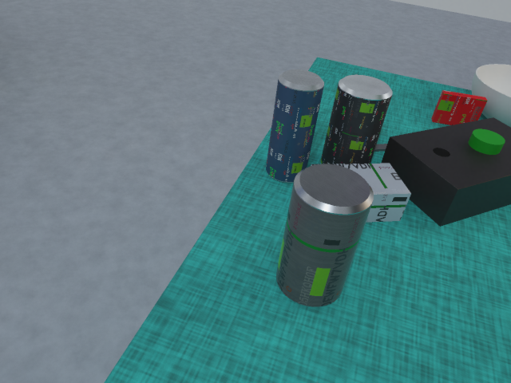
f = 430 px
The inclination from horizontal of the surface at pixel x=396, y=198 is 89 degrees.
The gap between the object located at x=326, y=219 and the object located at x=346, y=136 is 6.2 in.
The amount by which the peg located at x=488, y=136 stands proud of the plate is 0.6 in.
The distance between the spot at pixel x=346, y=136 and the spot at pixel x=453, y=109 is 11.5 in.
